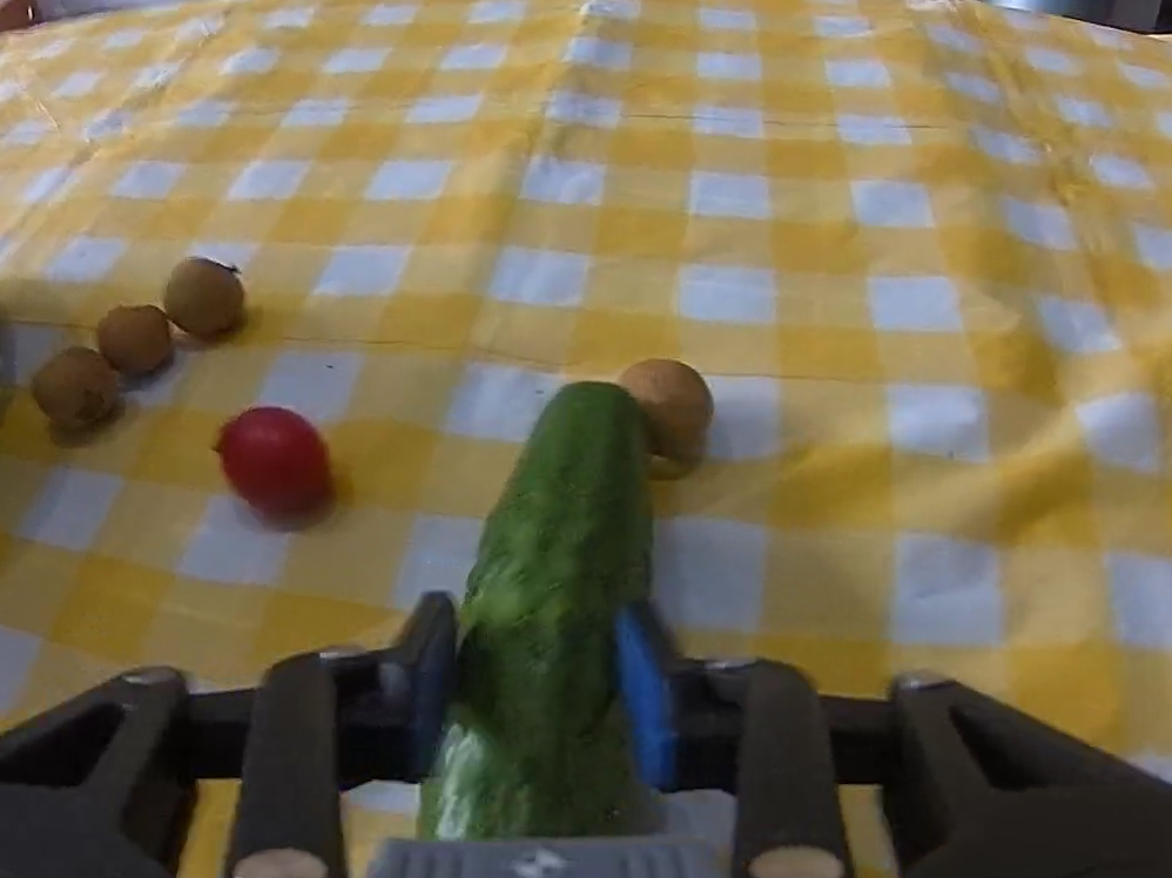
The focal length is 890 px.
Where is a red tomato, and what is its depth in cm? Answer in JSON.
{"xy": [274, 458], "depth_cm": 22.4}
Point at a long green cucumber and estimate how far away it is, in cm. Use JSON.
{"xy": [561, 593], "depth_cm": 14.4}
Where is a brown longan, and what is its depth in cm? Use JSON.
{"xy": [668, 405], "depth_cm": 22.6}
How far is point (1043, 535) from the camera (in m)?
0.207
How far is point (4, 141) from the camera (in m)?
0.419
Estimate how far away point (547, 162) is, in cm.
34.3
